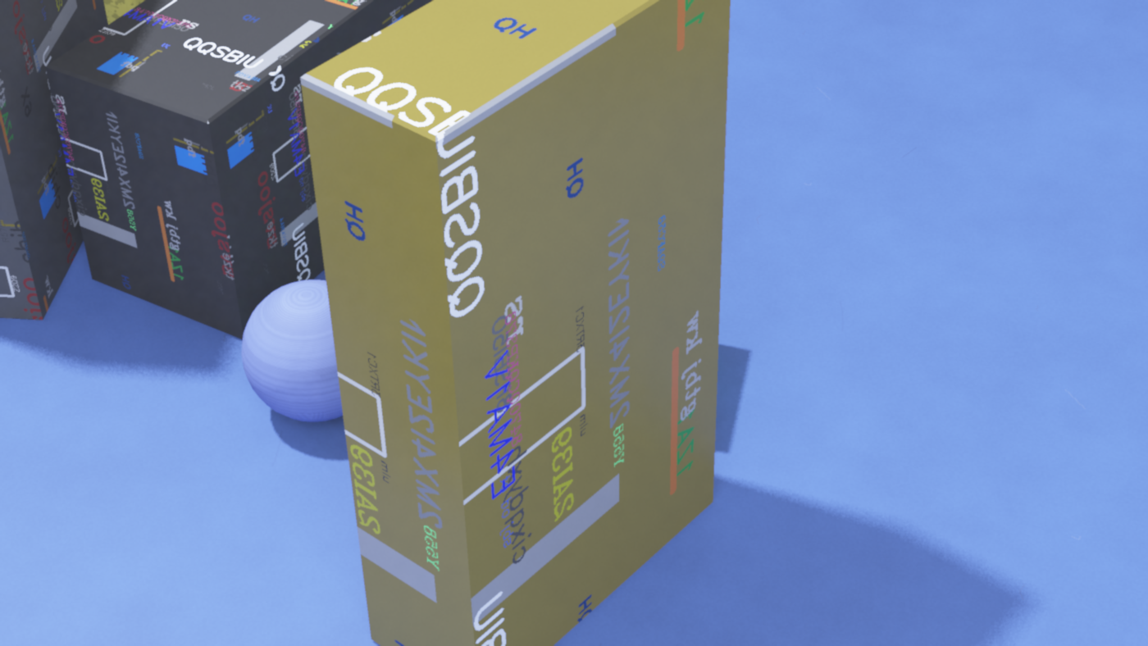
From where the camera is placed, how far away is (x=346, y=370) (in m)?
0.432

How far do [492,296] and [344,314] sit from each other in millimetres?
37

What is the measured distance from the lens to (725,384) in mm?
564

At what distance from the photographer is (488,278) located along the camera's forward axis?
1.310 ft

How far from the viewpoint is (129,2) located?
70.4 centimetres

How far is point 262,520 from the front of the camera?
52.4cm

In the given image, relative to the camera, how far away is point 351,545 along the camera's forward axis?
517 mm

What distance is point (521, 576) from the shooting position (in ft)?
1.510

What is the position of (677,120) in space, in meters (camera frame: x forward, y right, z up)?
(0.432, 0.023, 0.045)

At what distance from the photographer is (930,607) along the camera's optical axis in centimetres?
49.6

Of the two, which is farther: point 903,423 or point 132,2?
point 132,2

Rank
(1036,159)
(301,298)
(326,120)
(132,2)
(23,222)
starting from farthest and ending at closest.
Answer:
1. (132,2)
2. (1036,159)
3. (23,222)
4. (301,298)
5. (326,120)

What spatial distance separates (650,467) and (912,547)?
7.7cm

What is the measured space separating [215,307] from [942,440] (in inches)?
8.50

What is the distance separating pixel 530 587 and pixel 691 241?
91 millimetres

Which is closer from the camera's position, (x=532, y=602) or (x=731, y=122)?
(x=532, y=602)

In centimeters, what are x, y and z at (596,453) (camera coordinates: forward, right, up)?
(46.4, 0.5, -3.1)

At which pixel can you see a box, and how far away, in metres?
(202, 146), 0.541 metres
